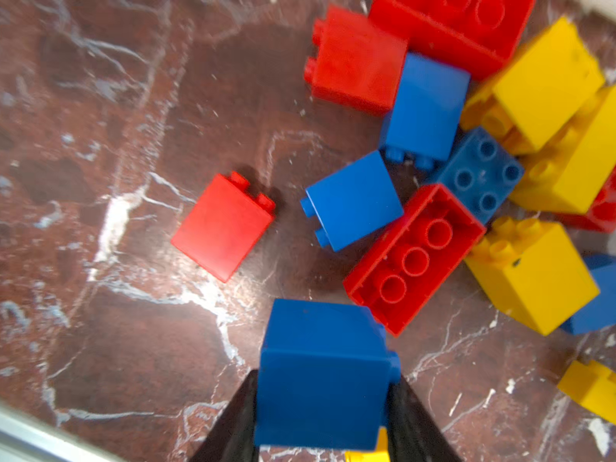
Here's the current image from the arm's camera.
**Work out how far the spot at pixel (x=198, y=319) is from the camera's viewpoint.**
14.5 cm

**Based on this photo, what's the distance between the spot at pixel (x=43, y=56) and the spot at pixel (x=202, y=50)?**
7.3 cm

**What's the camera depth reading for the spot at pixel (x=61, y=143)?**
13.3 cm

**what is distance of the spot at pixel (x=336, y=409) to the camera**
8.0 cm

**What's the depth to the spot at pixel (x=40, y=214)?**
13.7 cm

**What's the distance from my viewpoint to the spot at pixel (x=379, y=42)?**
11.4 cm

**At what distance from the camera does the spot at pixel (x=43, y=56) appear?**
12.9 cm

